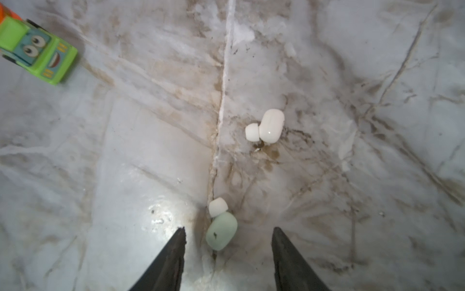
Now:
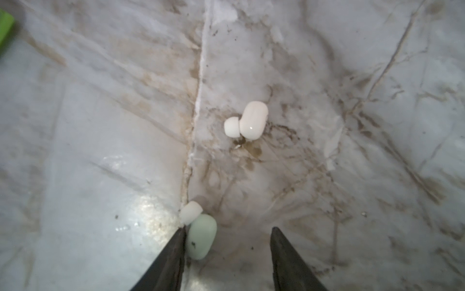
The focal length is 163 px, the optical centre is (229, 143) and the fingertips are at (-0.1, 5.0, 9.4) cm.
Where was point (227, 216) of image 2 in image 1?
[248, 213]
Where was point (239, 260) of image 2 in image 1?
[260, 254]
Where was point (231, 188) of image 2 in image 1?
[251, 187]
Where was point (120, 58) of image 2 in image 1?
[156, 77]
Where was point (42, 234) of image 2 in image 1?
[93, 225]
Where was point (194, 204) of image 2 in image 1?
[220, 200]
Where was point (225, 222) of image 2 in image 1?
[247, 218]
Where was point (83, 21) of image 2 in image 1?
[127, 49]
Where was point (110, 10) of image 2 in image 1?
[149, 38]
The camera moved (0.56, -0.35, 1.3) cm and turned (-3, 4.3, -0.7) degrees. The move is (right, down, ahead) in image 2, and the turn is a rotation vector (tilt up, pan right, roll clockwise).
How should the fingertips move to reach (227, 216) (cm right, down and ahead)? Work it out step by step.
In image 1: (248, 213)
Lens distortion: small
With the camera's turn undone = (248, 213) rotated by (3, -4.3, 0.7) degrees = (235, 203)
Parallax in y = 203 - 216 = -13 px
Pixels from centre = 203 - 143 = 60 px
Depth = (focal length * move down - pixels from centre * move ahead) / parallax = (163 * (-0.35) - 60 * 1.3) / (-13) = (-57.05 - 78) / (-13) = -135.05 / (-13) = 10.4 cm
Right of the camera: about -0.1 cm
Down from the camera: about 4.4 cm
From the fingertips = (right, down, depth) - fingertips = (-0.1, 4.4, 10.4) - (-0.1, 5.0, 9.4) = (0.0, -0.6, 1.0) cm
Would the fingertips close on that exact spot? maybe
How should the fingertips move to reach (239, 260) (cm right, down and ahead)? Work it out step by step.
In image 1: (260, 254)
Lens distortion: small
With the camera's turn undone = (260, 254) rotated by (3, -4.3, 0.7) degrees = (245, 241)
Parallax in y = 241 - 260 = -19 px
Pixels from centre = 241 - 143 = 98 px
Depth = (focal length * move down - pixels from centre * move ahead) / parallax = (163 * (-0.35) - 98 * 1.3) / (-19) = (-57.05 - 127.4) / (-19) = -184.45 / (-19) = 9.7 cm
Right of the camera: about 0.6 cm
Down from the camera: about 6.5 cm
From the fingertips = (right, down, depth) - fingertips = (0.6, 6.5, 9.7) - (-0.1, 5.0, 9.4) = (0.7, 1.5, 0.3) cm
Would the fingertips close on that exact spot? maybe
